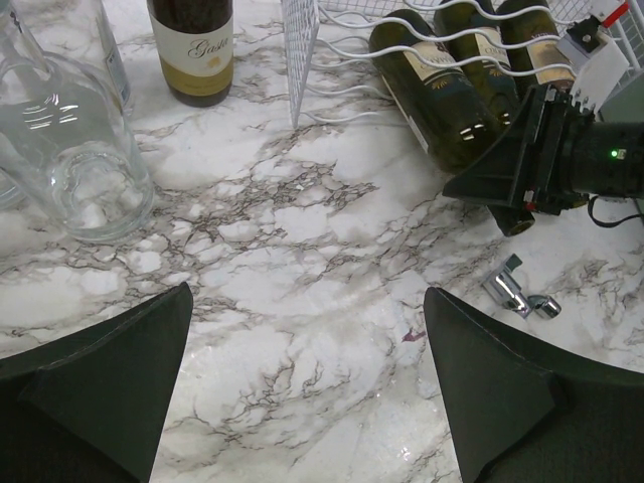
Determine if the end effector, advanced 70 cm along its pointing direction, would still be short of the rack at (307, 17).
Nope
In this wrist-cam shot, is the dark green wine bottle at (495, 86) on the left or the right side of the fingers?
Right
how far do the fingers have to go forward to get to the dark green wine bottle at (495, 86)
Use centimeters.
34.4 cm
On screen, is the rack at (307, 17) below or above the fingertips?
Above
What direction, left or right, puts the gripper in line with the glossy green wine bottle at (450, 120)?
Right
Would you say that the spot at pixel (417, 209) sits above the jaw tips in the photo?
Yep
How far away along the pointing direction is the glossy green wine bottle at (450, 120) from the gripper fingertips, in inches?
10.3 in
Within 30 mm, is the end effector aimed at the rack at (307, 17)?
Yep
